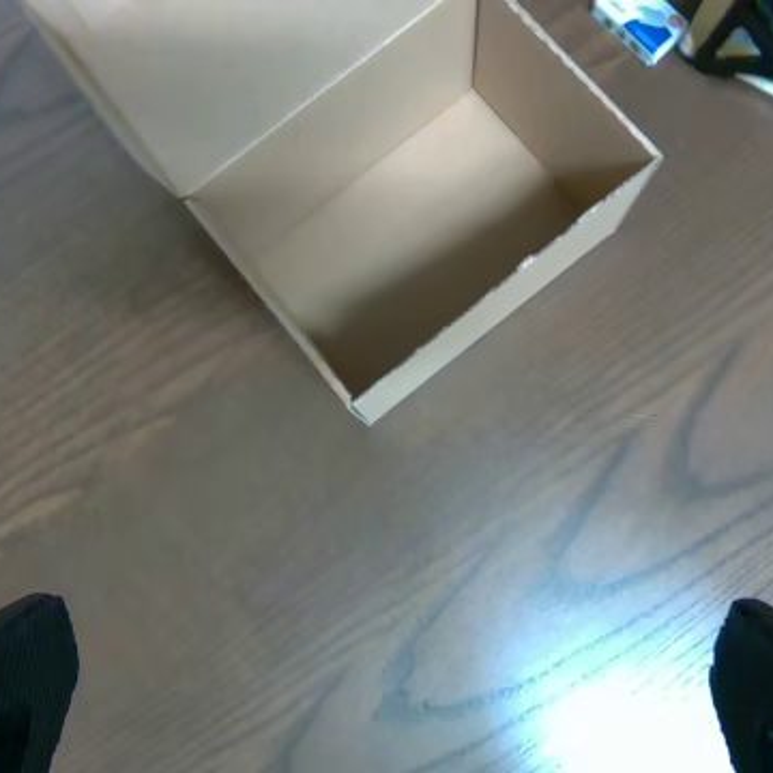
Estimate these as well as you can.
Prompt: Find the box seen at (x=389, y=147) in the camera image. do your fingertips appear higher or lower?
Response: lower

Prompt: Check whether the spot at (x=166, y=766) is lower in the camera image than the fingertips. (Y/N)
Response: Y

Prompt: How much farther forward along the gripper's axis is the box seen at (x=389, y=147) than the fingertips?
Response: around 15.3in

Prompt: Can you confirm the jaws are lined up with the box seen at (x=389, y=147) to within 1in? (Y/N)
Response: Y

